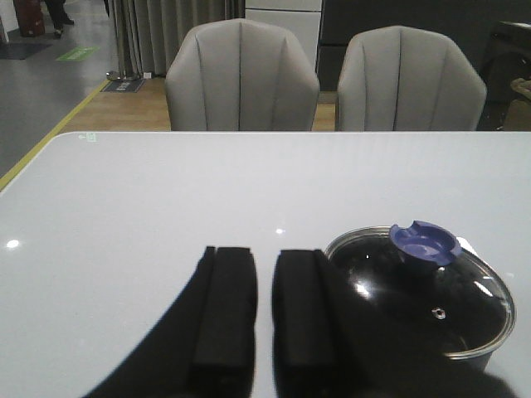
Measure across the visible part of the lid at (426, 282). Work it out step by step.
Physical size: about 16.4 cm
Endpoints: (360, 229), (502, 342)
Size in the image = sqrt((502 - 360)^2 + (342 - 229)^2) = 181 px
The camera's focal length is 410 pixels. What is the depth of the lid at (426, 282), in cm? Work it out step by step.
Distance = focal length * physical size / size in the image = 410 * 16.4 / 181 = 37.1 cm
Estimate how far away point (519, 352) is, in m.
0.418
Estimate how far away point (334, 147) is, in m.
0.853
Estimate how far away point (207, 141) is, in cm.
85.4
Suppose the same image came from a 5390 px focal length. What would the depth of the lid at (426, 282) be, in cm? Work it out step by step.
Distance = focal length * physical size / size in the image = 5390 * 16.4 / 181 = 488.4 cm
